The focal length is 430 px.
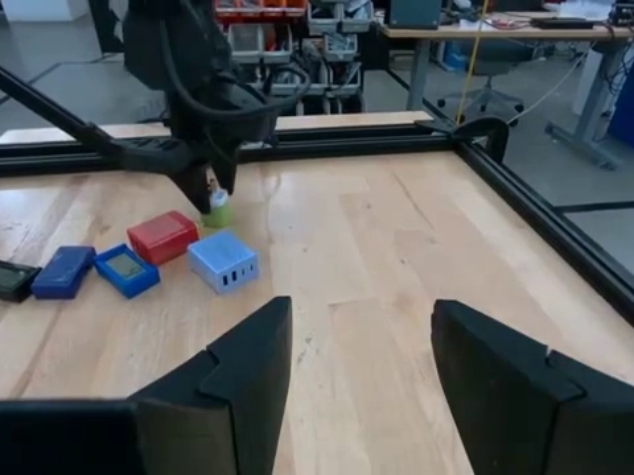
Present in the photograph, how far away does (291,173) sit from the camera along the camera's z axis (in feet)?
1.958

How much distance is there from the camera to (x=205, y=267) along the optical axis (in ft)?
1.285

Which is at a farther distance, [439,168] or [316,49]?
[316,49]

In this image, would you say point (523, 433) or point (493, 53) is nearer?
point (523, 433)

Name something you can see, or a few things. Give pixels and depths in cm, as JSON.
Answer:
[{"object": "black frame rail", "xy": [555, 224], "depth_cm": 46.7}]

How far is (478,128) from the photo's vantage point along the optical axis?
652 mm

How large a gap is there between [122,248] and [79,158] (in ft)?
0.807

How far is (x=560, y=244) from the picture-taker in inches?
17.65

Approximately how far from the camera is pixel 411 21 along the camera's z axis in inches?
77.63

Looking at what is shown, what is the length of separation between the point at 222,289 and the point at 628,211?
2404 millimetres

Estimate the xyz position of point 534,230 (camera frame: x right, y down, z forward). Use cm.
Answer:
(24.7, -0.8, 48.4)

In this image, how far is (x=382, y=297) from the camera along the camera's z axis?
1.288 ft

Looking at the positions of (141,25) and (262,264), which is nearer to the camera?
(141,25)

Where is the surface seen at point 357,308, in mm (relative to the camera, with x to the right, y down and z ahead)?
(36, 63, 381)

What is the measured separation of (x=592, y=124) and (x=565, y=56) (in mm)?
1850

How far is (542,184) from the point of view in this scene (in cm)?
236.6

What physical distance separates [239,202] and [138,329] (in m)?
0.217

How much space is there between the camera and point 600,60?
106.52 inches
